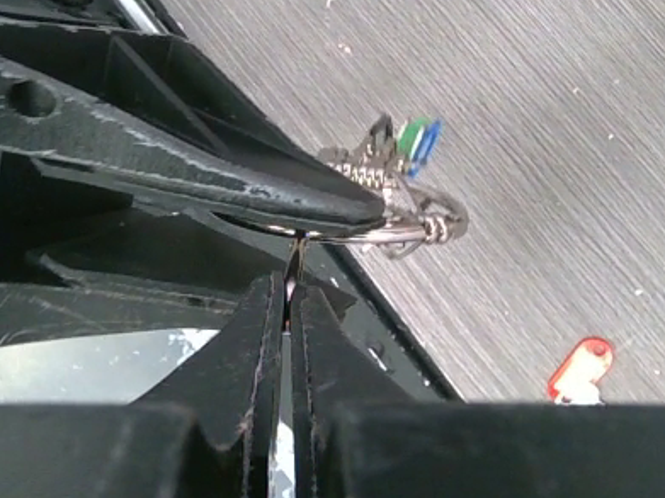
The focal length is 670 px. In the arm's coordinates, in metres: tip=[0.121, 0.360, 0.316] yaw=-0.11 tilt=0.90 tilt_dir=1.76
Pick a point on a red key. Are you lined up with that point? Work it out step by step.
Red key: at (589, 362)
Going straight down, the gripper lands at: (455, 234)
Gap right in the image ~ 0.082 m
Gap up in the image ~ -0.077 m
Image right, in the arm's axes = (cos(yaw), sin(yaw)) = (cos(-0.11), sin(-0.11)) = (0.994, -0.110)
Image up, in the arm's axes = (-sin(yaw), cos(yaw)) = (0.110, 0.994)
Move = gap right * image right + gap up * image up = 0.082 * (0.994, -0.110) + (-0.077) * (0.110, 0.994) = (0.073, -0.086) m
New position = tip + move = (0.121, 0.360) + (0.073, -0.086) = (0.194, 0.274) m
Distance to move = sqrt(0.073**2 + (-0.086)**2) = 0.113 m
Lined up (within 0.02 m)? 0.113 >= 0.02, so no
